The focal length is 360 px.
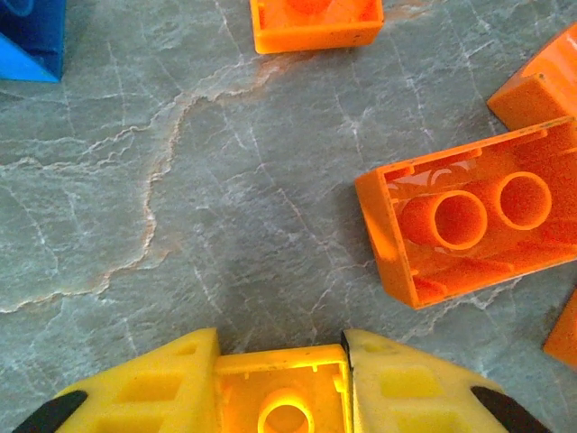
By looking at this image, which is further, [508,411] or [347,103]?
[347,103]

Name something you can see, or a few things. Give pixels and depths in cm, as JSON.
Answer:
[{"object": "small orange brick", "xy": [285, 404], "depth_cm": 8.1}]

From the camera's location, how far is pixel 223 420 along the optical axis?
0.231 feet

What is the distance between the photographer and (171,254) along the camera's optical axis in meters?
0.10

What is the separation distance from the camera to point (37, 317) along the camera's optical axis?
3.62 inches

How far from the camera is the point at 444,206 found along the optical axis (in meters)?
0.09

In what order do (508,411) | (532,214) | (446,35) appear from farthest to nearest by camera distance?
(446,35) → (532,214) → (508,411)

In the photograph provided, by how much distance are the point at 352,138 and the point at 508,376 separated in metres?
0.08

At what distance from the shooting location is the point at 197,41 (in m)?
0.10

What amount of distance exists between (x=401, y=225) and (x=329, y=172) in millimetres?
24

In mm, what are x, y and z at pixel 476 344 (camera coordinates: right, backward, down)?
(55, -100, 36)

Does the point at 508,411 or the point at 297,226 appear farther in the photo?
the point at 297,226

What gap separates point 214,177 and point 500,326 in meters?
0.09

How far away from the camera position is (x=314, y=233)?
9.8cm

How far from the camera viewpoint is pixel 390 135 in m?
0.10

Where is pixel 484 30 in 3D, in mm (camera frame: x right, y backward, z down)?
(59, -102, -55)

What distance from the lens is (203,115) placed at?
9.6cm

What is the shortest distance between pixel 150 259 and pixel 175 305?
0.01 metres
